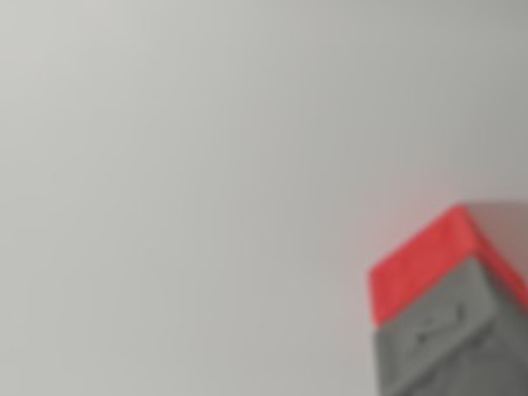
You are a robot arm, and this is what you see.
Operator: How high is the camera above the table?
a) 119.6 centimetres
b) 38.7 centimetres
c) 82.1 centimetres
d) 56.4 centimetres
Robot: b)
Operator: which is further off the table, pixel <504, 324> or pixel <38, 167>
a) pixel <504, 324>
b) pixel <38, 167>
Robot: a)
